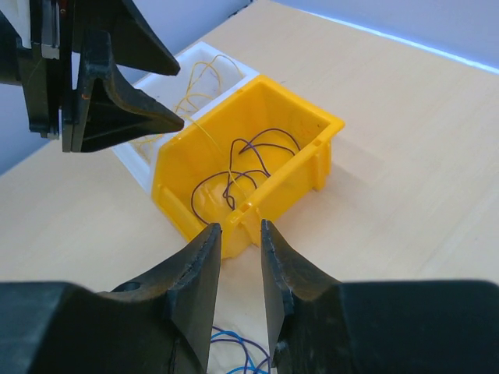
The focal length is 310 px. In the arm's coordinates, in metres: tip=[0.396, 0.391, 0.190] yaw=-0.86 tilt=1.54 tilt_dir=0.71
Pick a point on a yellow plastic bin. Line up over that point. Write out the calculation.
Yellow plastic bin: pixel (260, 107)
Where the gripper would land: (281, 318)
Gap right in the image: about 0.000 m
Gap up in the image: about 0.213 m
Image right, in the arm's axes = (cos(yaw), sin(yaw)) = (cos(-0.86), sin(-0.86)) = (0.652, -0.758)
Image up, in the arm's axes = (-sin(yaw), cos(yaw)) = (0.758, 0.652)
Move = gap right * image right + gap up * image up = 0.000 * (0.652, -0.758) + 0.213 * (0.758, 0.652) = (0.161, 0.139) m
Goal = tip + move = (0.396, 0.391) + (0.161, 0.139) = (0.557, 0.530) m
Length of the move = sqrt(0.161^2 + 0.139^2) = 0.213 m
Already lined up (within 0.02 m)? 0.213 >= 0.02, so no
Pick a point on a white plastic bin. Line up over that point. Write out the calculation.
White plastic bin: pixel (208, 91)
Where the gripper would land: (281, 318)
Gap right in the image: about -0.074 m
Gap up in the image: about 0.289 m
Image right, in the arm's axes = (cos(yaw), sin(yaw)) = (cos(-0.86), sin(-0.86)) = (0.652, -0.758)
Image up, in the arm's axes = (-sin(yaw), cos(yaw)) = (0.758, 0.652)
Move = gap right * image right + gap up * image up = -0.074 * (0.652, -0.758) + 0.289 * (0.758, 0.652) = (0.171, 0.245) m
Goal = tip + move = (0.396, 0.391) + (0.171, 0.245) = (0.567, 0.636) m
Length of the move = sqrt(0.171^2 + 0.245^2) = 0.299 m
Already lined up (within 0.02 m)? 0.299 >= 0.02, so no
